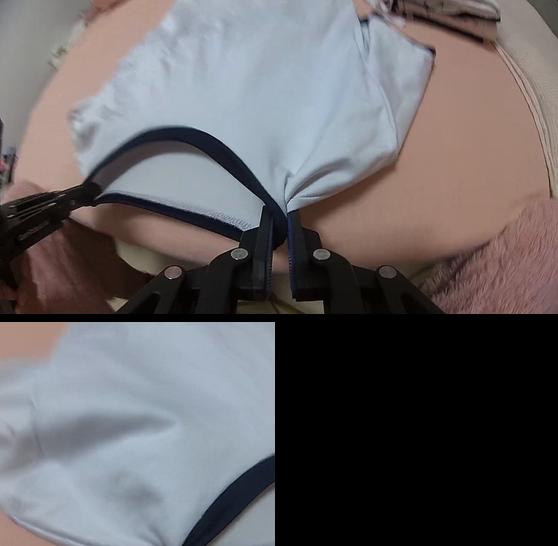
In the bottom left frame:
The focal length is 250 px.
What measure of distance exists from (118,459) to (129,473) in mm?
12

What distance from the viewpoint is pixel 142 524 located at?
0.13 m

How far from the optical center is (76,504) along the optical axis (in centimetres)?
14.1

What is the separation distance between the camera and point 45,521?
0.14 m

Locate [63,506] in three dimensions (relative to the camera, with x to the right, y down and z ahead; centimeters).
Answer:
(-4.5, 4.1, 14.0)

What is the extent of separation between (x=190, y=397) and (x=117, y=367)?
2.40 inches

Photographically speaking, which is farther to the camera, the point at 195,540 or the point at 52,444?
the point at 52,444

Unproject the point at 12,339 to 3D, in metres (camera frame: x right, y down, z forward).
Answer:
(-0.132, -0.106, 0.225)

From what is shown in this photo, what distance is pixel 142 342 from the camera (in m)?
0.21

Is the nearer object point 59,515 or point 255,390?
point 59,515

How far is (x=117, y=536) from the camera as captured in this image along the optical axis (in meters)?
0.13

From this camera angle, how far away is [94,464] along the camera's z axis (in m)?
0.15

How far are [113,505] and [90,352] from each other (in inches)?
5.13

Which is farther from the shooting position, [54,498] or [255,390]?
[255,390]

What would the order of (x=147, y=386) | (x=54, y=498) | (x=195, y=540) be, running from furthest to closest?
(x=147, y=386) > (x=54, y=498) > (x=195, y=540)

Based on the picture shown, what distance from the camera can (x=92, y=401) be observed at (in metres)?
0.17

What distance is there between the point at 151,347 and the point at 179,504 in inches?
5.33

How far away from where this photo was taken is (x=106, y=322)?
225mm

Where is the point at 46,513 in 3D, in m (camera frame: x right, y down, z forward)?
(-0.056, 0.045, 0.137)

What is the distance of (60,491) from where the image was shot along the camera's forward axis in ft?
0.48

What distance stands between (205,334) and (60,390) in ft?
0.47

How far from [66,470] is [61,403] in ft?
0.15

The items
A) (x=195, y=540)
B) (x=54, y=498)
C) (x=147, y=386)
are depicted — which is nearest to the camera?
(x=195, y=540)
